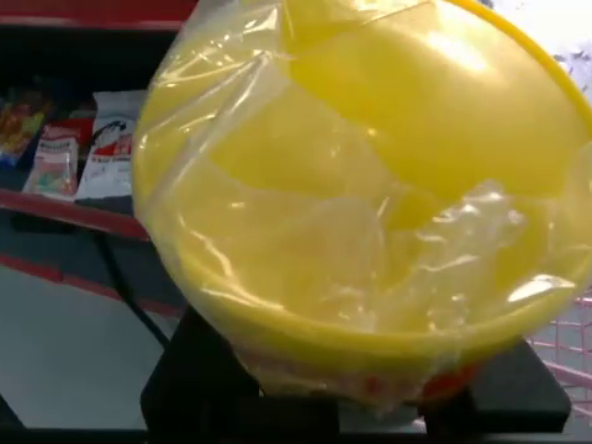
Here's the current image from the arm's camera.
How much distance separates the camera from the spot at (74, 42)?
807 millimeters
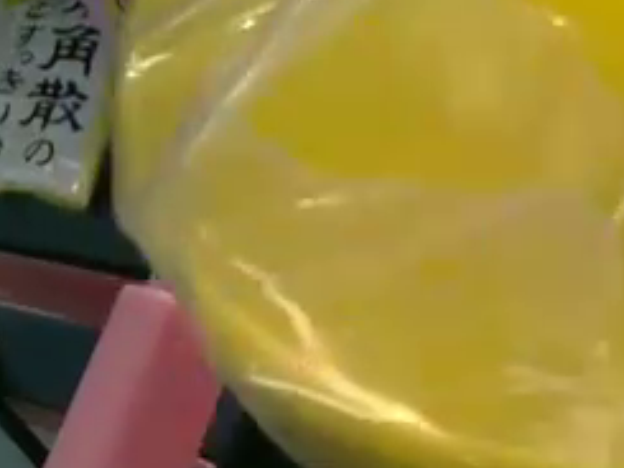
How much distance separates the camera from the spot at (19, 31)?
542 millimeters
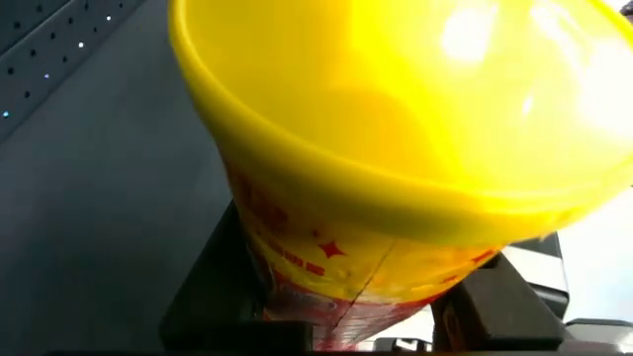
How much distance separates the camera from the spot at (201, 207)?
263 millimeters
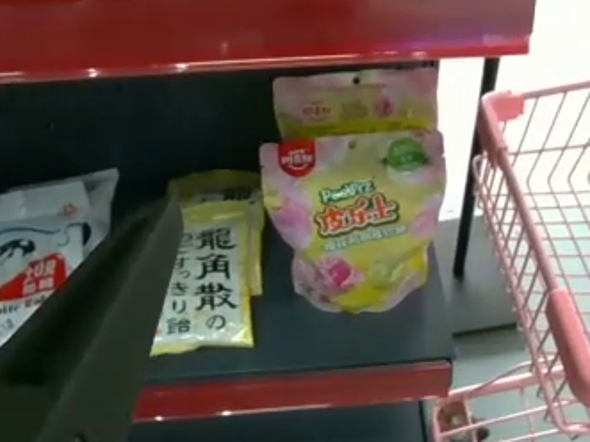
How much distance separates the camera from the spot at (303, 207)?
541 millimeters
